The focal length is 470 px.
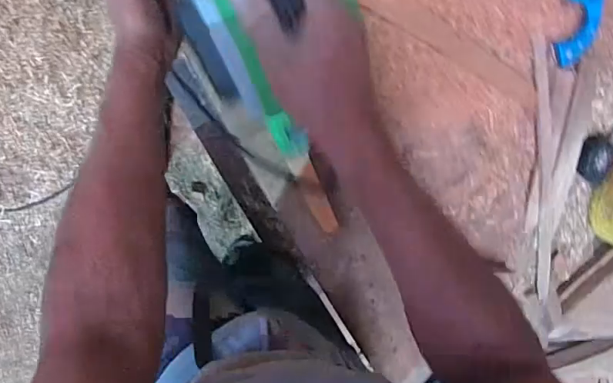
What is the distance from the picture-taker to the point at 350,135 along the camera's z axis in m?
0.321

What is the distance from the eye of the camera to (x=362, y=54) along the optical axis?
1.030ft

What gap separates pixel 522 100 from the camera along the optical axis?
0.636 metres

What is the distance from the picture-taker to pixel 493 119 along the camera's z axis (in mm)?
640

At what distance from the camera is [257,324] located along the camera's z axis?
2.012ft

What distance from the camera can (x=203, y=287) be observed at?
0.674 metres

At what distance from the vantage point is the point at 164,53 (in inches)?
16.52

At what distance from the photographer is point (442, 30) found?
1.847 feet

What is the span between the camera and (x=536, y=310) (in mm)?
769
